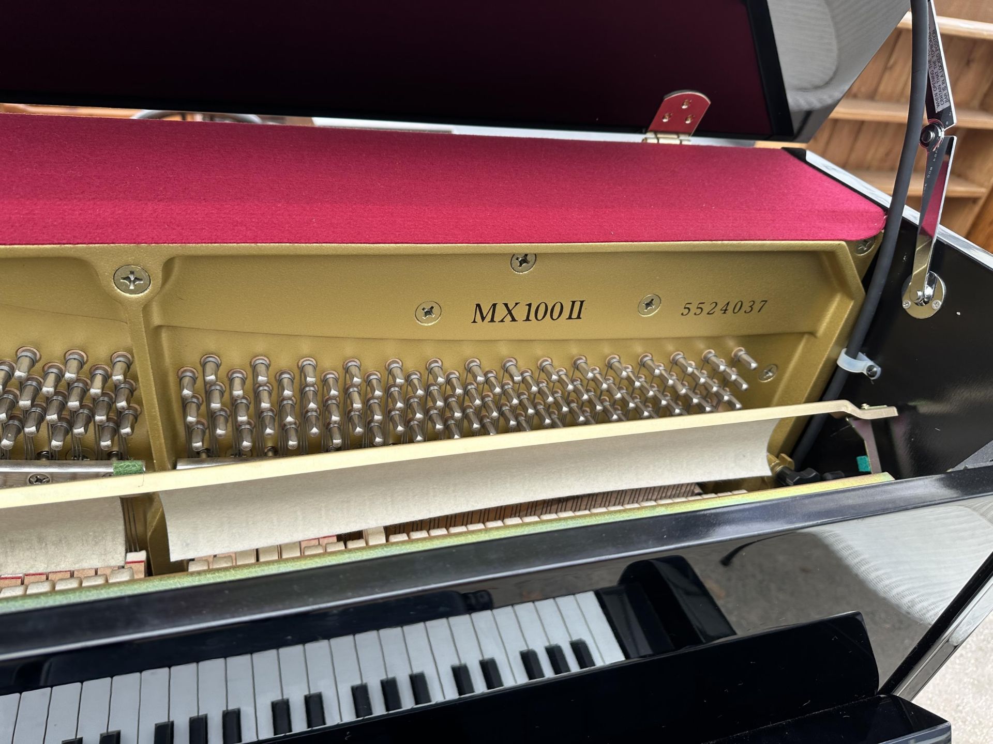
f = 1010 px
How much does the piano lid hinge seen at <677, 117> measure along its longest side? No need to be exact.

6 cm.

